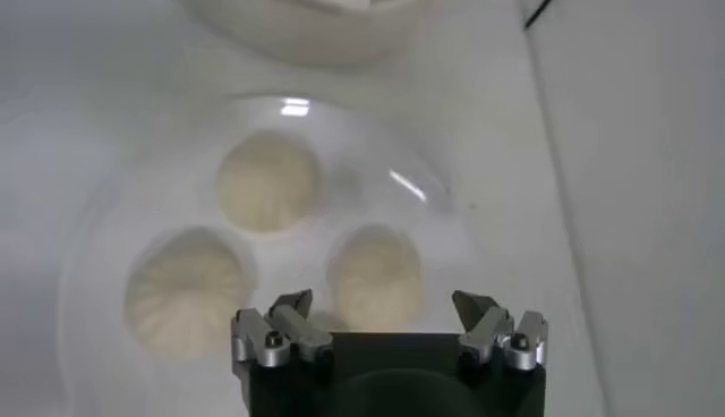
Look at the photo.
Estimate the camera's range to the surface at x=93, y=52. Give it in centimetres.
30.6cm
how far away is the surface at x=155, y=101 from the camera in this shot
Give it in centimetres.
31.0cm
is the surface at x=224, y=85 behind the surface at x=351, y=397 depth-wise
yes
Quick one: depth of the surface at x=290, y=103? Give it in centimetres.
32.1cm
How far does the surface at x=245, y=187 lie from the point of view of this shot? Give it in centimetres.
30.8cm
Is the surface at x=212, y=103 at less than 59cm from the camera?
yes
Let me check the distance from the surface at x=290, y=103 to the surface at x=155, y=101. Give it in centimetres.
11.1cm
